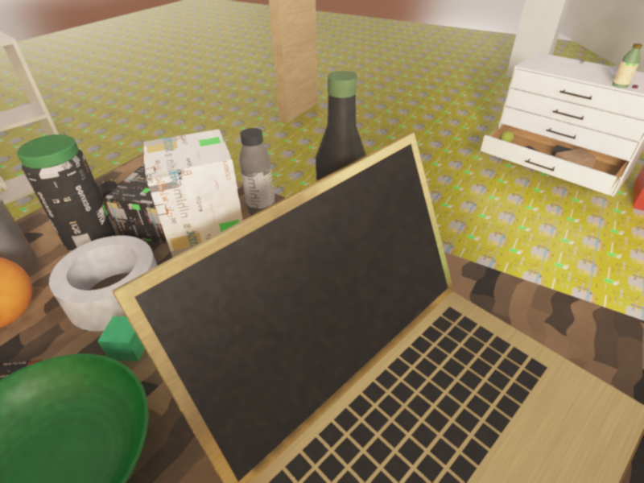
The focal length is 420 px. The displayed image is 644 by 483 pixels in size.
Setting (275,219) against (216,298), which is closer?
(216,298)

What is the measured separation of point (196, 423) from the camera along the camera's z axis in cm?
30.3

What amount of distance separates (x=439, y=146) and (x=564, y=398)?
82.39 inches

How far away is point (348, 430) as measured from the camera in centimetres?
36.6

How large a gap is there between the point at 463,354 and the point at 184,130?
2.446 metres

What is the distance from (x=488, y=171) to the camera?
2.102m

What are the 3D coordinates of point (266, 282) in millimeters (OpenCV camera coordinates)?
(-44, 33, 330)

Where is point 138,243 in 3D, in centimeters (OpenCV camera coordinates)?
(-22.4, 0.2, 51.1)

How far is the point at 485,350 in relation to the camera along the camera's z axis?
42.6 centimetres

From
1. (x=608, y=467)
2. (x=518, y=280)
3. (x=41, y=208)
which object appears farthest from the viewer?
(x=41, y=208)

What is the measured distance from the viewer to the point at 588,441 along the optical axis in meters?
0.356

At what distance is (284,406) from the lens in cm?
35.0

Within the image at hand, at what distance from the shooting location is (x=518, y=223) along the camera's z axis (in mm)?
1778

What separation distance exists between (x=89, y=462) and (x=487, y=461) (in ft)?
1.103

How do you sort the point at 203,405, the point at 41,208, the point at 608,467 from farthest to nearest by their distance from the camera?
the point at 41,208
the point at 608,467
the point at 203,405

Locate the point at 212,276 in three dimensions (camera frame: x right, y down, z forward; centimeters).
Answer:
(-7.9, 2.5, 30.2)

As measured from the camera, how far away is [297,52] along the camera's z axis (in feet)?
7.977

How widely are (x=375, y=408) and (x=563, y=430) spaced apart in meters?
0.163

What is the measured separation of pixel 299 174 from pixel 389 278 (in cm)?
174.8

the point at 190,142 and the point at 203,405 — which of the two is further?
the point at 190,142

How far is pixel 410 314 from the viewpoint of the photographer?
44.4 centimetres

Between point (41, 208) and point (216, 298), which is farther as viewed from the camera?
point (41, 208)

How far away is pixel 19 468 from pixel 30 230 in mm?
374
